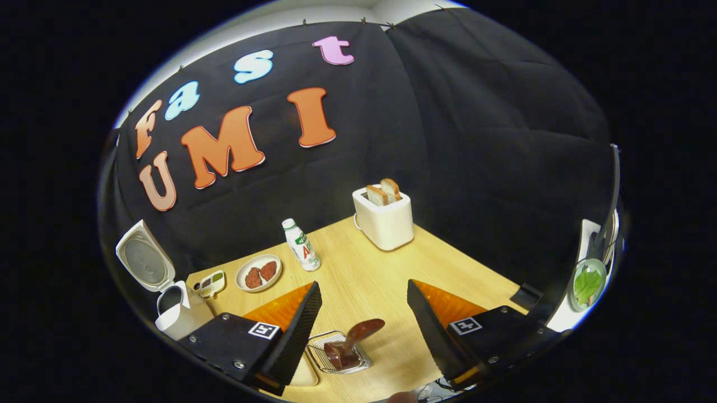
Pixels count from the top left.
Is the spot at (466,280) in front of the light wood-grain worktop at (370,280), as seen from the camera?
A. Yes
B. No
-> A
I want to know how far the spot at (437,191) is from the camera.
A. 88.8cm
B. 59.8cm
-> A
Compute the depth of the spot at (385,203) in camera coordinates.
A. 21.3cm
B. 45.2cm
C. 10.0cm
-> B
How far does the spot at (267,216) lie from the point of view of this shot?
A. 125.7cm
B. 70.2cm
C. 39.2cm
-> B
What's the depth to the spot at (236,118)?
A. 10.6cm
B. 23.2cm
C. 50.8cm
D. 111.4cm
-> C
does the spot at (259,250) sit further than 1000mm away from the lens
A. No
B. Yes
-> A
